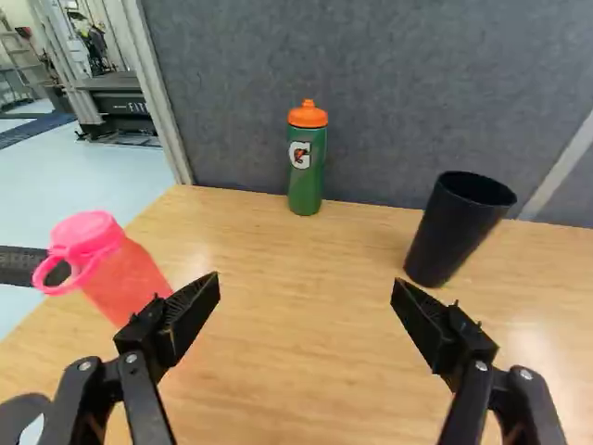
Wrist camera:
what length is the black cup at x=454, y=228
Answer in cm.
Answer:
17.8cm end to end.
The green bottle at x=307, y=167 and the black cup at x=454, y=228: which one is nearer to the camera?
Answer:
That would be the black cup.
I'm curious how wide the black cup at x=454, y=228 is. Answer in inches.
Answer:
Probably around 3.4in.
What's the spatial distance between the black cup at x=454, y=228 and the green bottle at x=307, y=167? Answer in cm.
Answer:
approx 25.9cm
